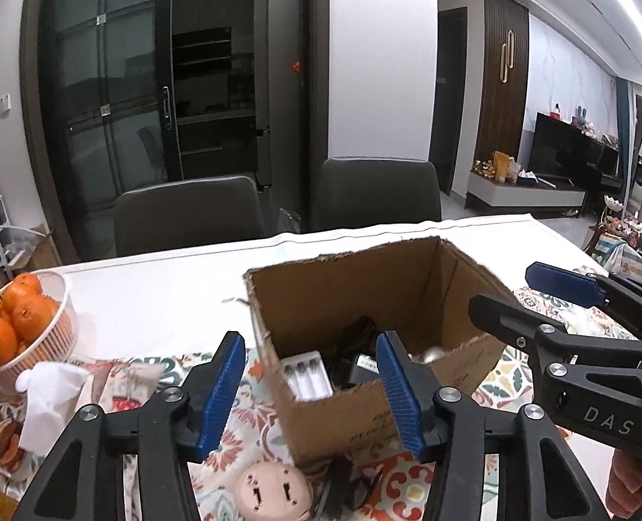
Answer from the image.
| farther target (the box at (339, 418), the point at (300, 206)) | The point at (300, 206). |
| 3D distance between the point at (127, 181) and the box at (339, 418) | 1.59 m. |
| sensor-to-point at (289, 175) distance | 1.65 m. |
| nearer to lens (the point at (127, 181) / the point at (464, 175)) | The point at (127, 181). |
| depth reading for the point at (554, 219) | 2.67 m. |
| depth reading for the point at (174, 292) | 0.48 m. |
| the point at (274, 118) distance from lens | 1.46 m. |
